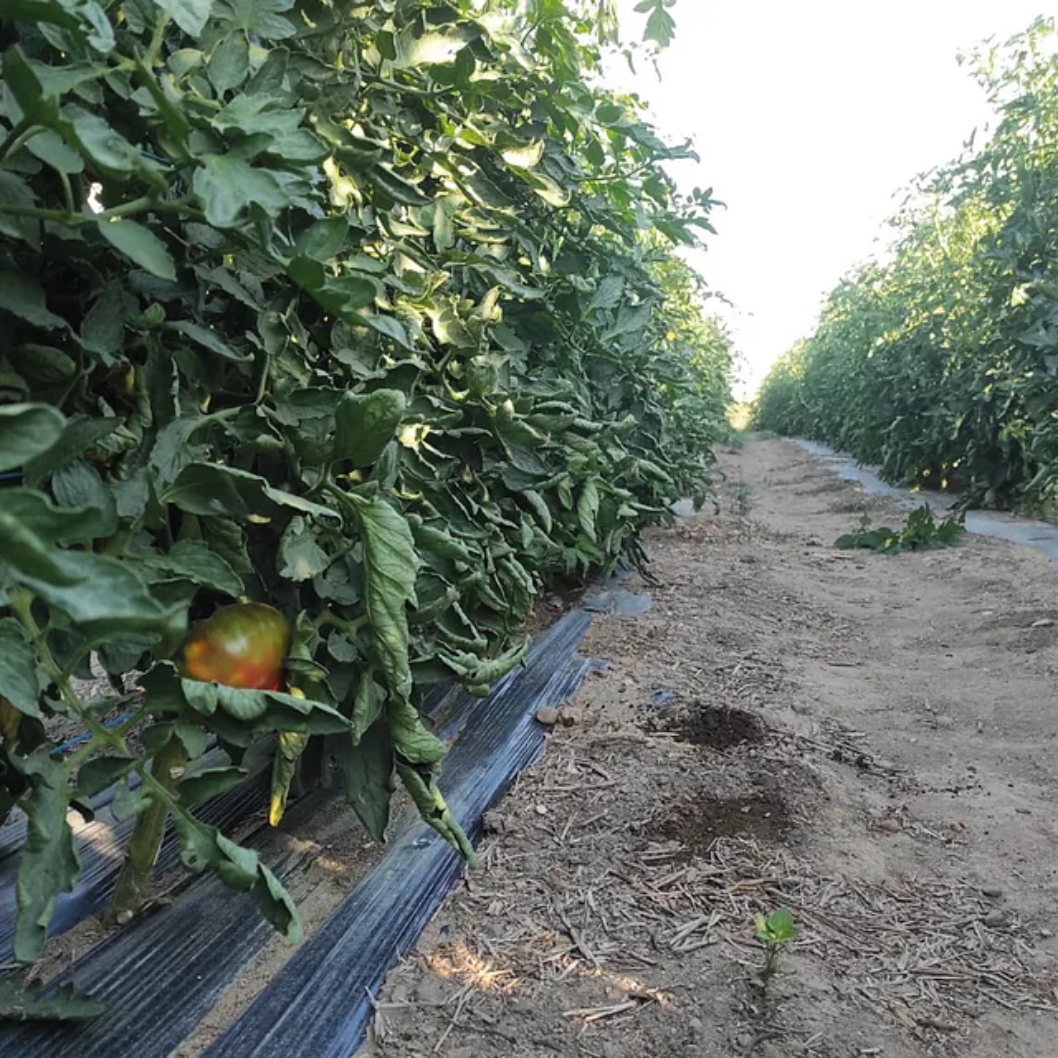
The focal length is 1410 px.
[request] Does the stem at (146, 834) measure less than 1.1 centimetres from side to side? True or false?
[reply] False.
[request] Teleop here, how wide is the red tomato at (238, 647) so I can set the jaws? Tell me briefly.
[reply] I'd put it at 7.4 centimetres.
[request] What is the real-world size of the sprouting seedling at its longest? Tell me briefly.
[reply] close to 5.5 centimetres
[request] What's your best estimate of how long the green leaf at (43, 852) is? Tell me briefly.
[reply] around 12.0 centimetres
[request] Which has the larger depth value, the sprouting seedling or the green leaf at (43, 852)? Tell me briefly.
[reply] The sprouting seedling is farther.
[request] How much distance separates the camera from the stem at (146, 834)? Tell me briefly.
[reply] I'd say 102.4 centimetres.
